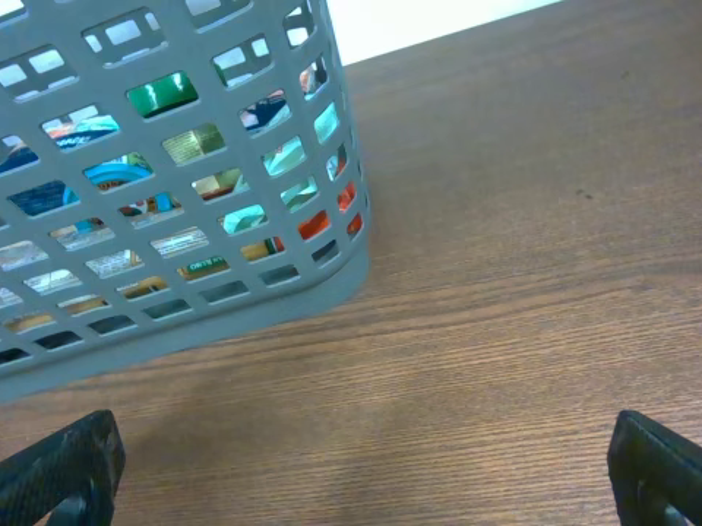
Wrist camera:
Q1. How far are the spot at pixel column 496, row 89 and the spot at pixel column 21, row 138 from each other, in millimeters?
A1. 382

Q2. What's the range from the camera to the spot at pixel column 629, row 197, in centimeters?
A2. 29.7

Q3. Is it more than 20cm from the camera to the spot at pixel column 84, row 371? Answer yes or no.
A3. Yes.

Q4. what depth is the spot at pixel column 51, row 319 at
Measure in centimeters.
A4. 28.5

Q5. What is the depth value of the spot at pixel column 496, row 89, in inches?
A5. 17.3

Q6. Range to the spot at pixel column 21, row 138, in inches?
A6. 7.3

